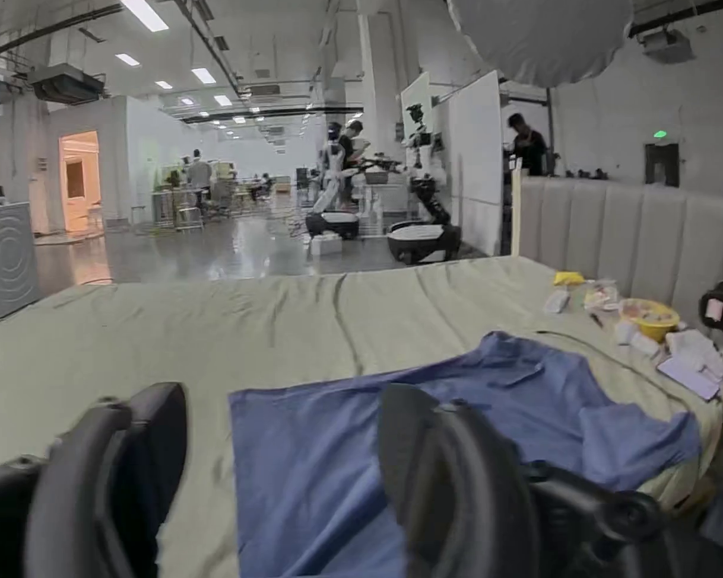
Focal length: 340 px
Q1. nearer the camera? the spot at pixel (497, 156) or the spot at pixel (101, 186)
A1. The spot at pixel (497, 156)

Q2. Which one's further back, the spot at pixel (532, 16) or the spot at pixel (34, 72)?
A2. The spot at pixel (34, 72)

Q3. Quick sanity check: the spot at pixel (228, 141) more than 10 m out from the camera?
A3. No

Q4. Using depth, how far is the spot at pixel (532, 16) from the spot at pixel (34, 72)? In m, please.
A4. 7.68 m

Q5. Let me know the depth of the spot at pixel (3, 109). In m, please.
A5. 3.42 m

Q6. Can you tell how far the spot at pixel (28, 121) is from the camera? In m, please.
A6. 3.89 m

